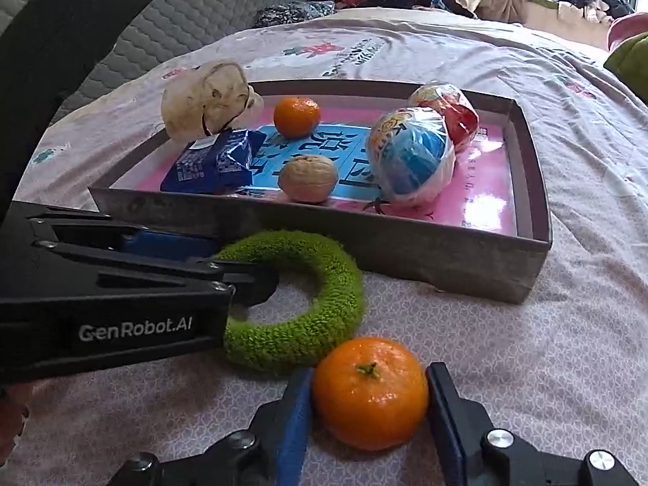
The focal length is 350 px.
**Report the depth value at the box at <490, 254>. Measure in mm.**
around 142 mm

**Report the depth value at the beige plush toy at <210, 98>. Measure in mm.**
around 216 mm

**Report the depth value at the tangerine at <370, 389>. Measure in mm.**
around 98 mm

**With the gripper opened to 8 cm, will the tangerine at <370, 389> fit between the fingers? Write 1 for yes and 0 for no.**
1

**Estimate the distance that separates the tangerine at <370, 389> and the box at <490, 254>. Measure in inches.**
around 3.2 in

